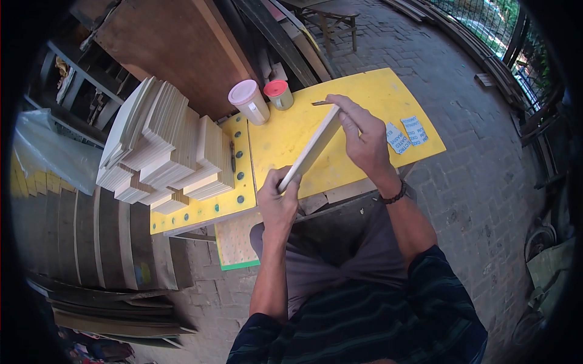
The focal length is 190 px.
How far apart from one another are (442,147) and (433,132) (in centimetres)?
5.5

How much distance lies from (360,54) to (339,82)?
110.7 centimetres

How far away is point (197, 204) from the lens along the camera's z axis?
0.605 metres

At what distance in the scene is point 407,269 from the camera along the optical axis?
1.052ft

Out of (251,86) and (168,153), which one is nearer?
(168,153)

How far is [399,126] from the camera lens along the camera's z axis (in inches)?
19.23

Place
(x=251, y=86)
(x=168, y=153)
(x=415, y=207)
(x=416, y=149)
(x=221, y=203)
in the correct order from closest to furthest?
1. (x=415, y=207)
2. (x=168, y=153)
3. (x=416, y=149)
4. (x=251, y=86)
5. (x=221, y=203)

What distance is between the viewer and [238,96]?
504 millimetres

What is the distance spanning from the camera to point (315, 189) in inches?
19.92

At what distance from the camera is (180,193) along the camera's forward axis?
1.926ft

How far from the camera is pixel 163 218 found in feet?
2.106

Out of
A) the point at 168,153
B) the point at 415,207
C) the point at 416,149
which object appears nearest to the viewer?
the point at 415,207

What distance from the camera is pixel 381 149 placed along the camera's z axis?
247 millimetres

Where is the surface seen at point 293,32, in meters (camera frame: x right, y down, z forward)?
(-0.010, -0.481, 0.454)

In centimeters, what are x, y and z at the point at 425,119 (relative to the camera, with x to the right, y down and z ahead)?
(41.0, -20.4, 46.8)

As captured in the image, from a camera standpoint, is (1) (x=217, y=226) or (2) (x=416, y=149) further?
(1) (x=217, y=226)

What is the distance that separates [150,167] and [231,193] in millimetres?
279

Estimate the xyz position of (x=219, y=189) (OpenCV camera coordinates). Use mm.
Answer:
(-244, 21, 555)

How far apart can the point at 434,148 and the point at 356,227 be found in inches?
25.40

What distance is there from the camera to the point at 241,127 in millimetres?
656

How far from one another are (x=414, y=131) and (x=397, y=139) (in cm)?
7.1

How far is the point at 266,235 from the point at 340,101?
0.857ft

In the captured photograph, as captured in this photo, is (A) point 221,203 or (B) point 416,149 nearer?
(B) point 416,149
